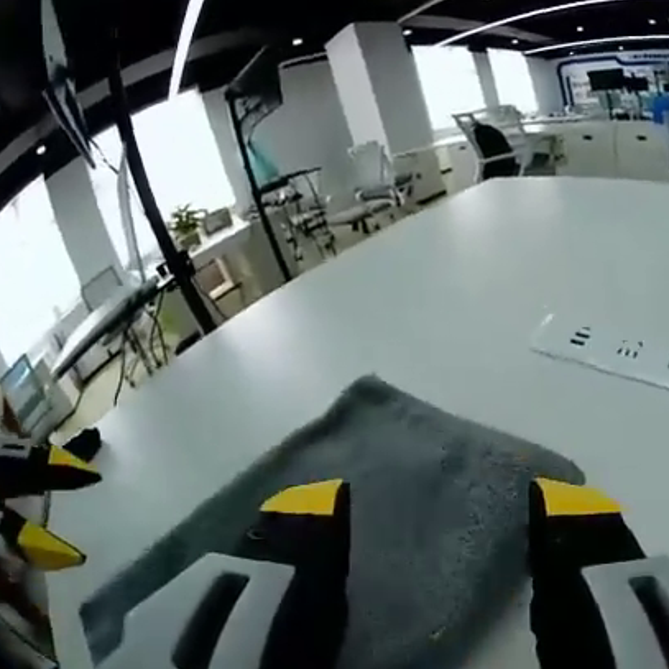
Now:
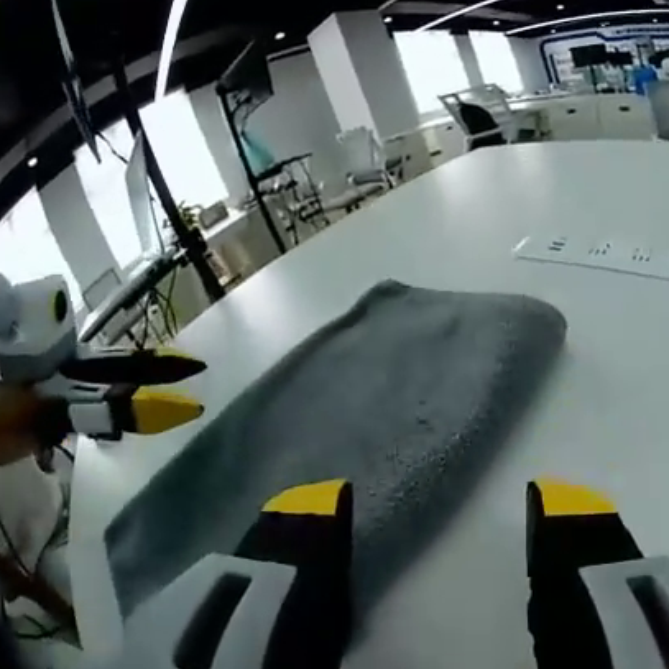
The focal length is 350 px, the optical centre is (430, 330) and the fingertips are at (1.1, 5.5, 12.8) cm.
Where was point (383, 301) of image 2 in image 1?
[366, 408]
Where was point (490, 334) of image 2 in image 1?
[493, 486]
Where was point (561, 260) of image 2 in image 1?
[584, 361]
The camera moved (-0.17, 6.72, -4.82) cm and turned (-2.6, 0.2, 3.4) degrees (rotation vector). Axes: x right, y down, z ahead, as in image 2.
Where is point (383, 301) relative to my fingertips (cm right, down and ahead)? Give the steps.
Match in image 1: (366, 408)
Lens distortion: small
Without the rotation = (366, 408) rotated by (2.6, -0.2, -3.4) degrees = (370, 395)
Disparity in y = 395 − 301 = 94 px
Pixels from centre = 395 − 330 = 65 px
Depth = (focal length × move down − pixels from centre × move ahead) / disparity = (350 × 6.72 − 65 × (-4.82)) / 94 = (2352 − (-313.3)) / 94 = 2665.3 / 94 = 28.4 cm
Right of the camera = (x − centre x) × depth / focal length = (383 − 430) × 28.4 / 350 = -3.8 cm
Down from the camera = (y − centre y) × depth / focal length = (301 − 330) × 28.4 / 350 = -2.4 cm
Offset = (right, down, depth) − fingertips = (-3.8, -2.4, 28.4) − (1.1, 5.5, 12.8) = (-4.9, -7.9, 15.6) cm
Between the fingers? no
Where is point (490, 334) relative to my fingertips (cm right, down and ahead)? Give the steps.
Match in image 1: (493, 486)
Lens distortion: too large to triangulate
Depth by eye ≈ 20.9 cm
Right of the camera = (x − centre x) × depth / focal length = (490 − 430) × 20.9 / 350 = 3.6 cm
Down from the camera = (y − centre y) × depth / focal length = (334 − 330) × 20.9 / 350 = 0.2 cm
Offset = (right, down, depth) − fingertips = (3.6, 0.2, 20.9) − (1.1, 5.5, 12.8) = (2.5, -5.3, 8.1) cm
Between the fingers? no
